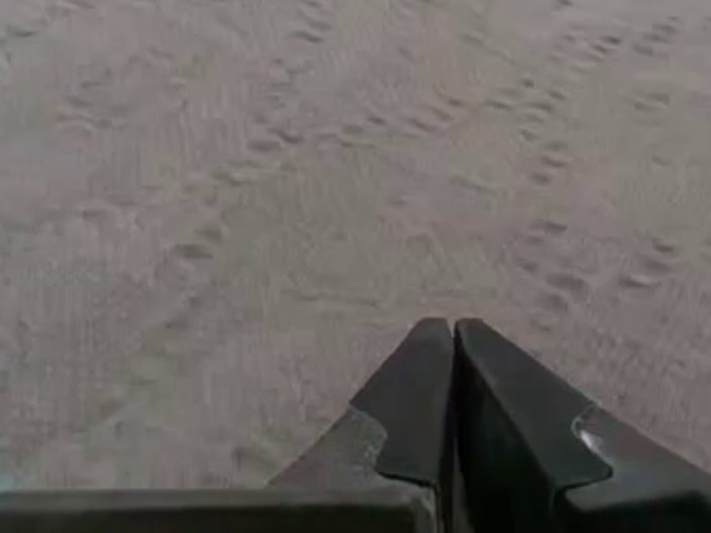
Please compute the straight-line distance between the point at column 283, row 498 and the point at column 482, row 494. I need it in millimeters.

55

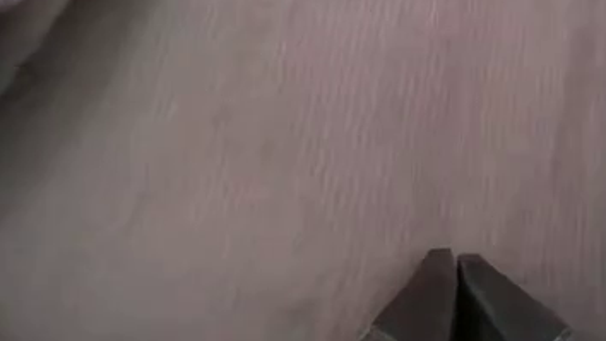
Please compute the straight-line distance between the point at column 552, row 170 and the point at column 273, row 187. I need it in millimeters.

59

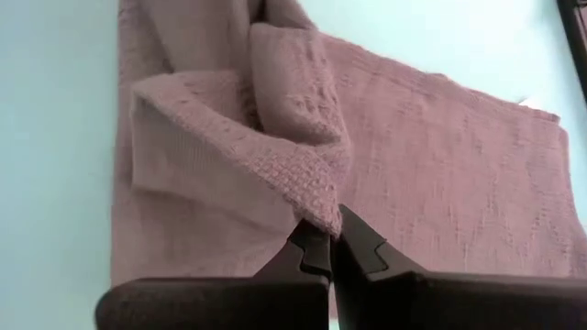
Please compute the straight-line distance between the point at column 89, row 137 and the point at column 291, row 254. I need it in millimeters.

212

